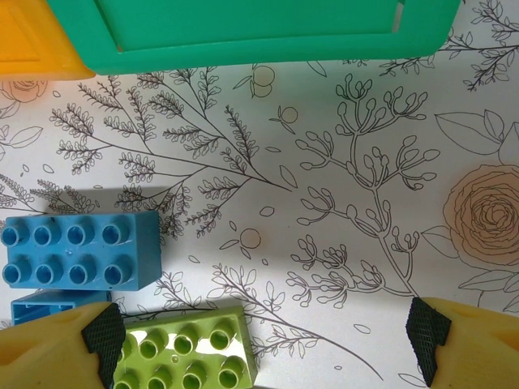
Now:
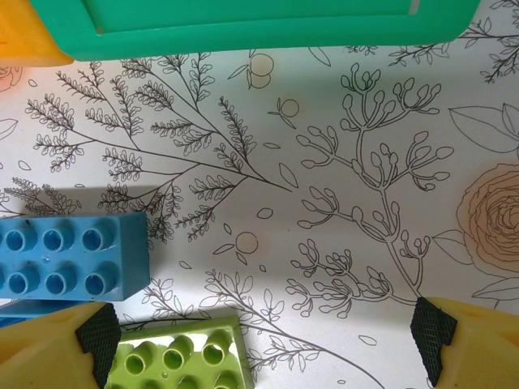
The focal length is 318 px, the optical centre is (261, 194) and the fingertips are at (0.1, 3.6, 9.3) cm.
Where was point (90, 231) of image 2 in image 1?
[109, 226]
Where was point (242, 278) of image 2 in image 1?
[246, 271]
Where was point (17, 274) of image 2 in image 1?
[43, 266]
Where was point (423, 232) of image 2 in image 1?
[413, 228]
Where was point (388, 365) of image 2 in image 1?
[382, 352]
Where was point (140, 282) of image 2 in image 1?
[153, 274]
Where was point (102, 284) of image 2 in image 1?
[120, 274]
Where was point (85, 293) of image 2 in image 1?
[104, 283]
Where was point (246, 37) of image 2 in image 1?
[249, 54]
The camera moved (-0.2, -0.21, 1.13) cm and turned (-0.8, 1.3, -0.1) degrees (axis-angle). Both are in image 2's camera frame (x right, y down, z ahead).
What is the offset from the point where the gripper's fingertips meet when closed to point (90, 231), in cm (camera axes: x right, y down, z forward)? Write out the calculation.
Match in image 1: (109, 226)
Lens distortion: small
Without the rotation = (109, 226) rotated by (0.8, -1.3, 0.1) degrees = (100, 222)
Parallax in x = 100 - 90 = 10 px
Pixels from centre = 100 - 261 = -161 px
Depth = (focal length · move right - pixels from centre · move ahead) / parallax = (318 · (-0.2) - (-161) · 1.13) / 10 = (-63.6 - (-181.93)) / 10 = 118.33 / 10 = 11.8 cm
Right of the camera = (x - centre x) · depth / focal length = (90 - 261) · 11.8 / 318 = -6.3 cm
Down from the camera = (y - centre y) · depth / focal length = (231 - 194) · 11.8 / 318 = 1.4 cm
From the fingertips = (right, down, depth) - fingertips = (-6.3, 1.4, 11.8) - (0.1, 3.6, 9.3) = (-6.4, -2.2, 2.5) cm
Would the fingertips close on that exact spot? no
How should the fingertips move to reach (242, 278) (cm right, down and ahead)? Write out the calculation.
Match in image 1: (246, 271)
Lens distortion: small
Without the rotation = (246, 271) rotated by (0.8, -1.3, 0.1) degrees = (239, 266)
Parallax in y = 266 - 278 = -12 px
Pixels from centre = 266 - 194 = 72 px
Depth = (focal length · move down - pixels from centre · move ahead) / parallax = (318 · (-0.21) - 72 · 1.13) / (-12) = (-66.78 - 81.36) / (-12) = -148.14 / (-12) = 12.3 cm
Right of the camera = (x - centre x) · depth / focal length = (242 - 261) · 12.3 / 318 = -0.7 cm
Down from the camera = (y - centre y) · depth / focal length = (278 - 194) · 12.3 / 318 = 3.2 cm
From the fingertips = (right, down, depth) - fingertips = (-0.7, 3.2, 12.3) - (0.1, 3.6, 9.3) = (-0.8, -0.4, 3.0) cm
Would the fingertips close on that exact spot? no
